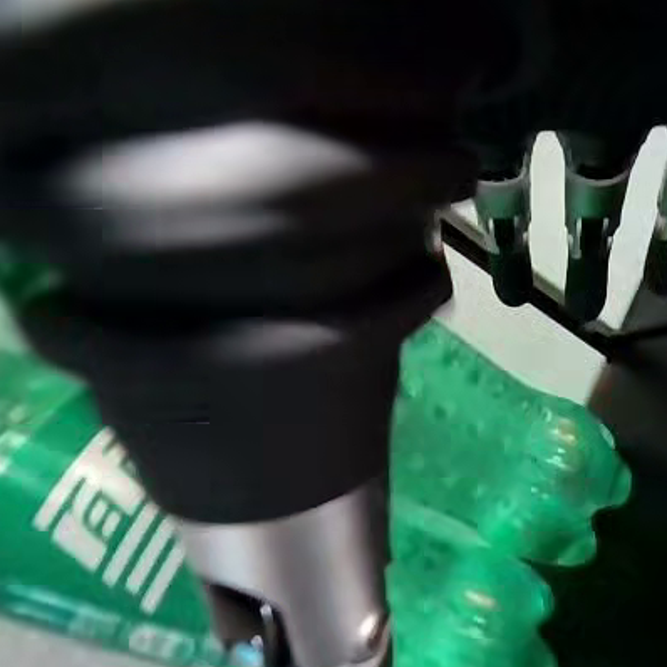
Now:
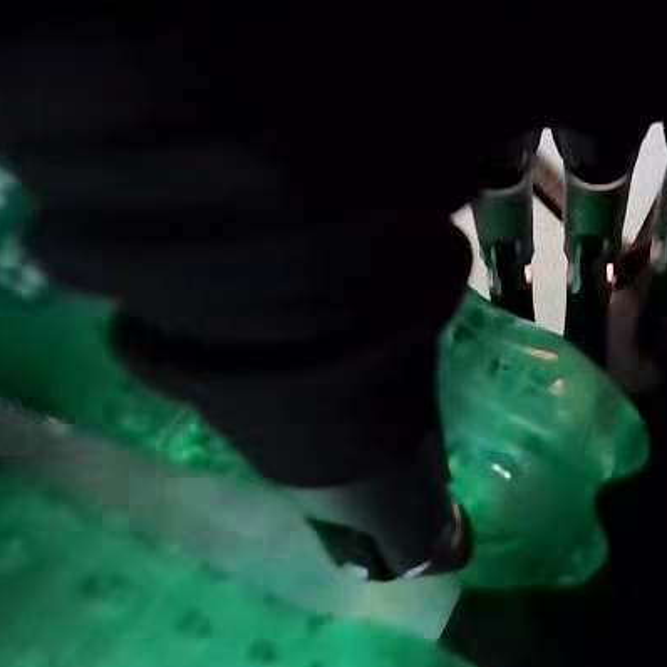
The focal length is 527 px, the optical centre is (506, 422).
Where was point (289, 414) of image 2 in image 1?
on the gripper
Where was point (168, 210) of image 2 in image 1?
on the gripper
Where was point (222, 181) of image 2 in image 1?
on the gripper
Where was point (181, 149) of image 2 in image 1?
on the gripper
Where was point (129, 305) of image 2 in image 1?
on the gripper
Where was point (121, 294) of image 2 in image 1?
on the gripper
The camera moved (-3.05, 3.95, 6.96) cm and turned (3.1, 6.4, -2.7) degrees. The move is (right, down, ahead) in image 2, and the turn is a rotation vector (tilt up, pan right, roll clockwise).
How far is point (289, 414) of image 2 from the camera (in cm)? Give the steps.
Match in image 1: it moves with the camera, so can't triangulate
Depth ≈ 6.1 cm
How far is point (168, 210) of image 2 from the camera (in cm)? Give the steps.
Match in image 1: it moves with the camera, so can't triangulate
Depth ≈ 4.3 cm
